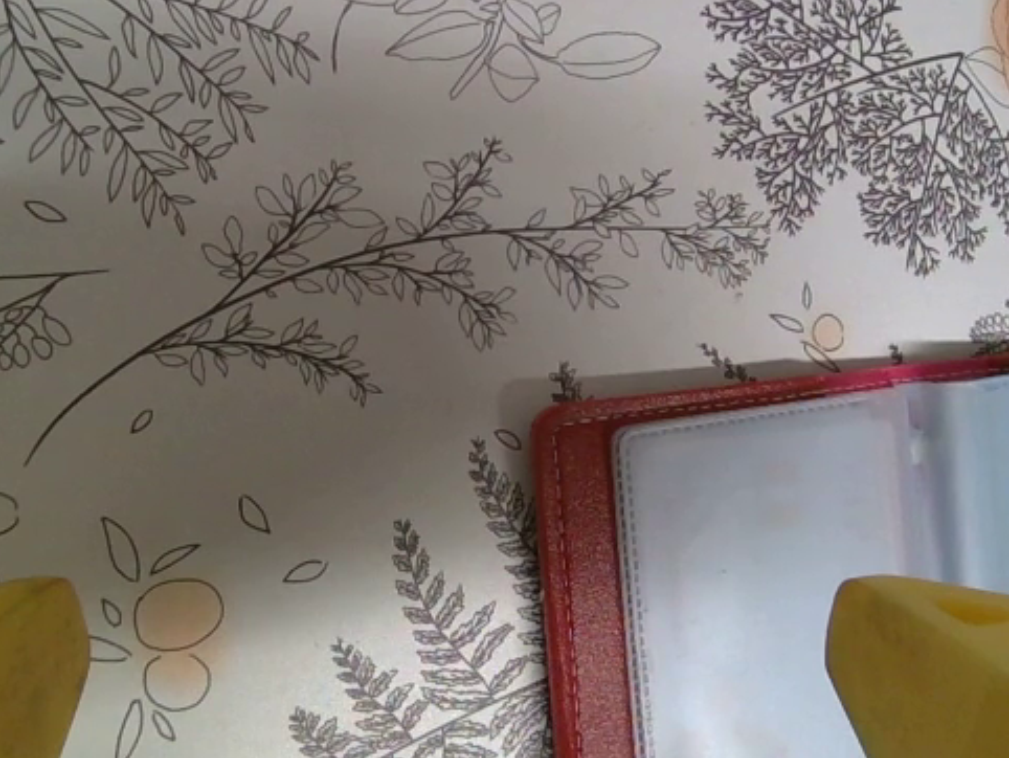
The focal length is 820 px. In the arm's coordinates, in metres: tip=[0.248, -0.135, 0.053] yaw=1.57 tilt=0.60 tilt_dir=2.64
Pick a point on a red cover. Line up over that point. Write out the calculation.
Red cover: pixel (574, 434)
Where the gripper would land: (406, 537)
Offset right in the picture ≈ 0.027 m
Offset up in the picture ≈ 0.016 m
Picture right, in the arm's axes = (cos(yaw), sin(yaw)) = (cos(1.57), sin(1.57)) = (0.001, 1.000)
Picture up, in the arm's axes = (-sin(yaw), cos(yaw)) = (-1.000, 0.001)
Move = offset right · picture right + offset up · picture up = 0.027 · (0.001, 1.000) + 0.016 · (-1.000, 0.001) = (-0.016, 0.027) m
New position = tip + move = (0.248, -0.135) + (-0.016, 0.027) = (0.232, -0.108) m
Distance to move = √((-0.016)² + 0.027²) = 0.031 m
Lined up before the move (within 0.02 m)? 0.031 ≥ 0.02, so no
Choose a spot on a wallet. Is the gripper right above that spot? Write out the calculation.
Wallet: pixel (708, 518)
Where the gripper would land: (406, 537)
Offset right in the picture ≈ 0.053 m
Offset up in the picture ≈ 0.001 m
Picture right, in the arm's axes = (cos(yaw), sin(yaw)) = (cos(1.57), sin(1.57)) = (0.001, 1.000)
Picture up, in the arm's axes = (-sin(yaw), cos(yaw)) = (-1.000, 0.001)
Move = offset right · picture right + offset up · picture up = 0.053 · (0.001, 1.000) + 0.001 · (-1.000, 0.001) = (-0.001, 0.053) m
New position = tip + move = (0.248, -0.135) + (-0.001, 0.053) = (0.247, -0.082) m
Distance to move = √((-0.001)² + 0.053²) = 0.053 m
Lined up (within 0.02 m)? 0.053 ≥ 0.02, so no
